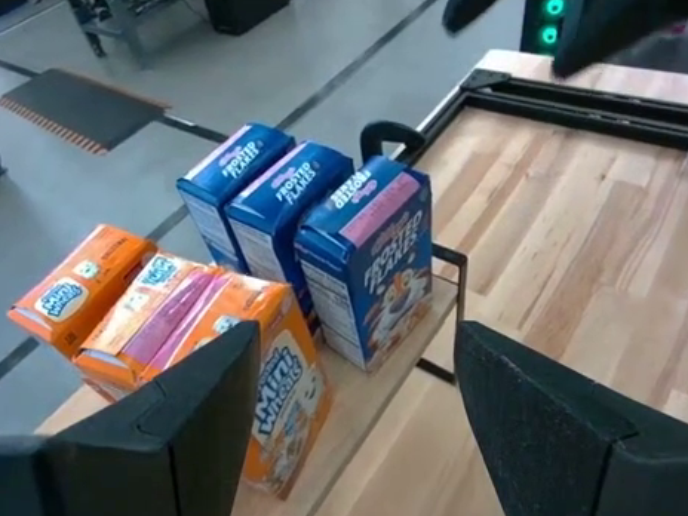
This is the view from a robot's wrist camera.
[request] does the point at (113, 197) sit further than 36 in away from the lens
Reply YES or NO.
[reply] YES.
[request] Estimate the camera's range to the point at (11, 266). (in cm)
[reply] 204.9 cm.
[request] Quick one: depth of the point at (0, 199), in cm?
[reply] 242.5 cm.
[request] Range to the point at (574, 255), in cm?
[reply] 54.9 cm.
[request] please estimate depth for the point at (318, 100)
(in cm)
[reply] 261.0 cm.
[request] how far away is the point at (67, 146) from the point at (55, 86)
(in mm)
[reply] 912 mm.
